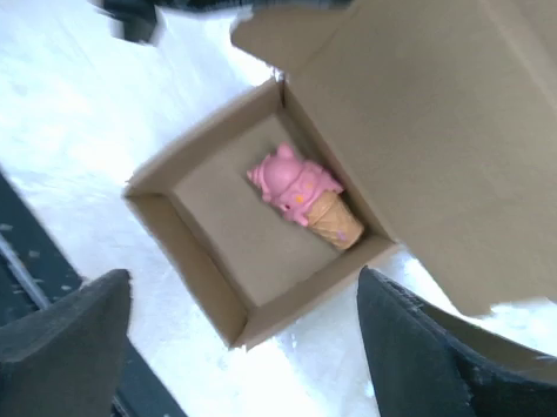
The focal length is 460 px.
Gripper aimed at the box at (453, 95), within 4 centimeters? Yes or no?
No.

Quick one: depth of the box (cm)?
18.0 centimeters.

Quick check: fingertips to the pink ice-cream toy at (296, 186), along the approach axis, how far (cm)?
10.6 centimeters.

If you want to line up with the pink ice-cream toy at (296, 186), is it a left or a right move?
Right.

